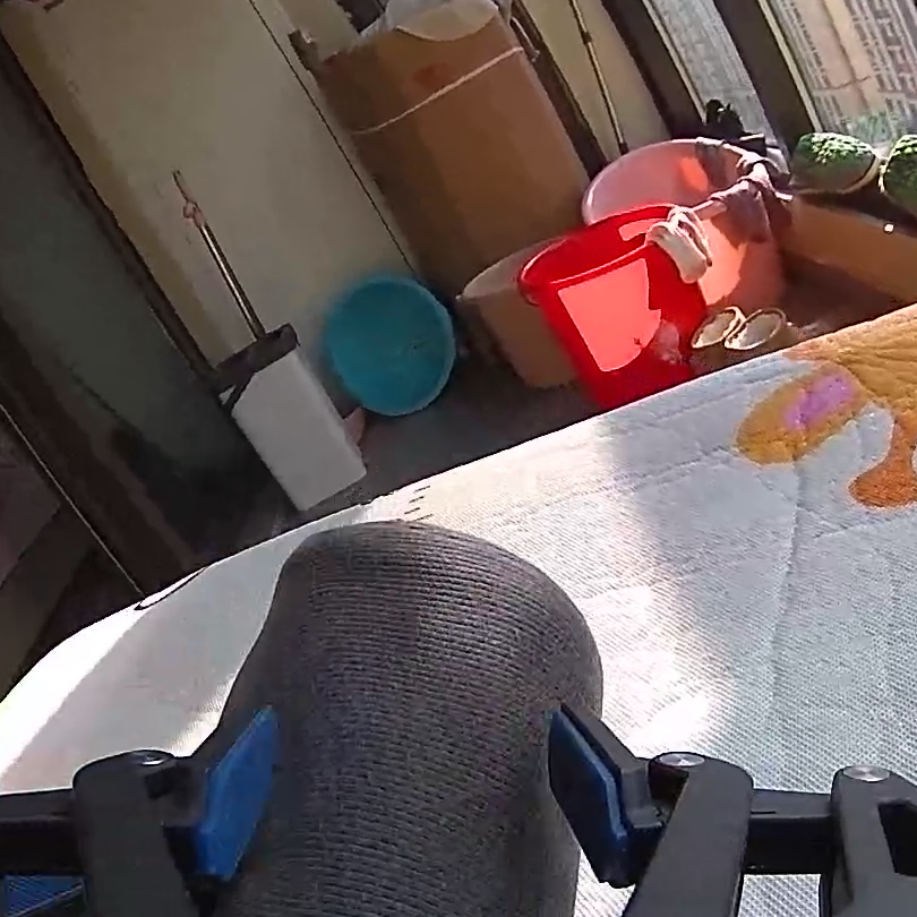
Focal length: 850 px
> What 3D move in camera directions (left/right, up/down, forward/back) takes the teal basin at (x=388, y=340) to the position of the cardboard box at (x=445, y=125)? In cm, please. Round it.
13 right, 45 up, 33 back
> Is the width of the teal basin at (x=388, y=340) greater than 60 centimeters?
nope
